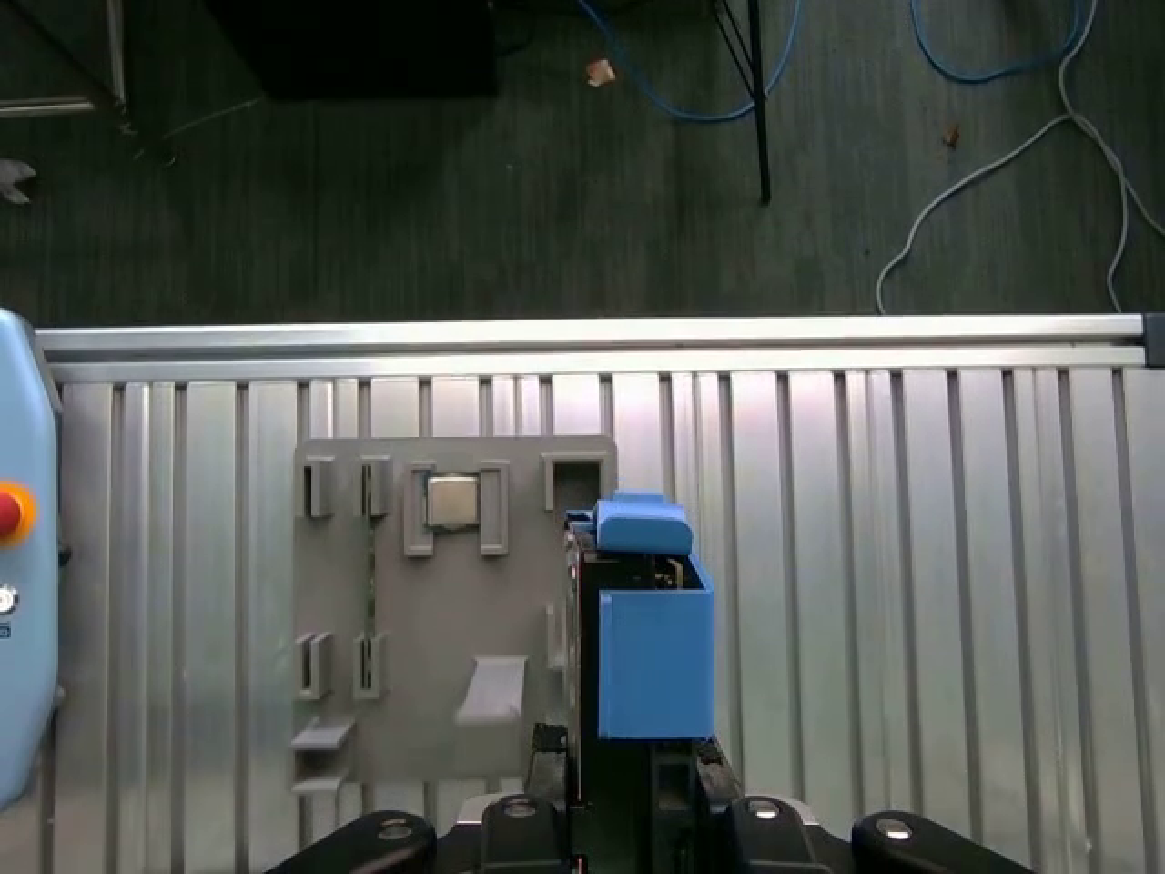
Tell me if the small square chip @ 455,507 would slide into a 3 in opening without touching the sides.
yes
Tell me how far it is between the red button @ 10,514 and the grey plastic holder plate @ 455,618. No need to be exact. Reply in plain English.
My estimate is 10 in.
